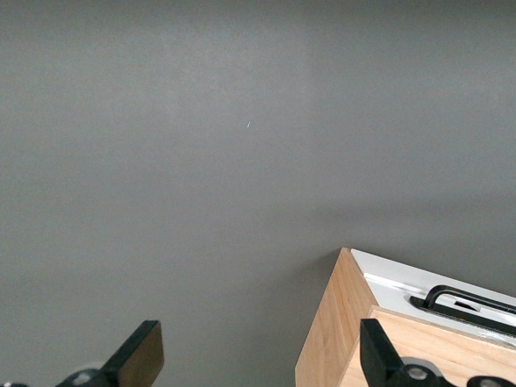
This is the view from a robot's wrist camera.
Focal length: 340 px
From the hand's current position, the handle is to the right.
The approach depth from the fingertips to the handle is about 25.9 cm.
